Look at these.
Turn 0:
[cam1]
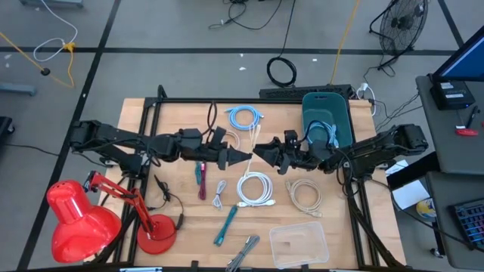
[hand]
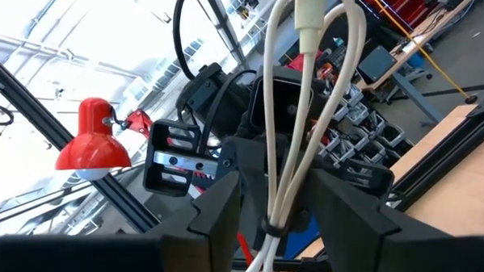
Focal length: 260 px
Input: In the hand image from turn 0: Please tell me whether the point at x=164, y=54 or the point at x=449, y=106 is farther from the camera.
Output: The point at x=164, y=54.
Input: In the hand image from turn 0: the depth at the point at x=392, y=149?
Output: Approx. 2.04 m.
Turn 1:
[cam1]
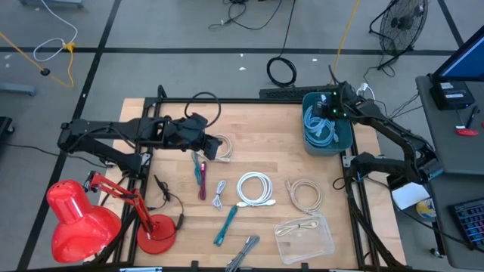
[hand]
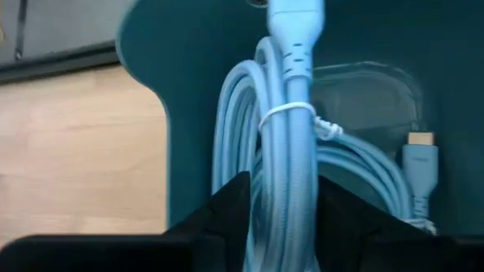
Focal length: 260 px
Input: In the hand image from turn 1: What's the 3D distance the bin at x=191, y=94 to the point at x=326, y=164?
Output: Approx. 0.11 m.
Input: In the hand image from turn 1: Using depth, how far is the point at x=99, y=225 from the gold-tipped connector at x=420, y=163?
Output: Approx. 0.29 m.
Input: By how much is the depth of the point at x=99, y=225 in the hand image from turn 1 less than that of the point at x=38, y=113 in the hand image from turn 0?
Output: 0.32 m.
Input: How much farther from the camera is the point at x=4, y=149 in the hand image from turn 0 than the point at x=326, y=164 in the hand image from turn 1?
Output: 2.49 m.
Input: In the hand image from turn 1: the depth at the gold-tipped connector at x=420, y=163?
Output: Approx. 0.16 m.
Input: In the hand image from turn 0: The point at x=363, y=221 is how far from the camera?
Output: Approx. 0.06 m.
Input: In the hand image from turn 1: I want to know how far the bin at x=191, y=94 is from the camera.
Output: Approx. 0.17 m.
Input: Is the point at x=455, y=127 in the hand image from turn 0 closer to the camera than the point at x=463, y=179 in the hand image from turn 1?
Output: No.
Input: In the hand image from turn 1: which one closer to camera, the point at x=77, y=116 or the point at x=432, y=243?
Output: The point at x=432, y=243.
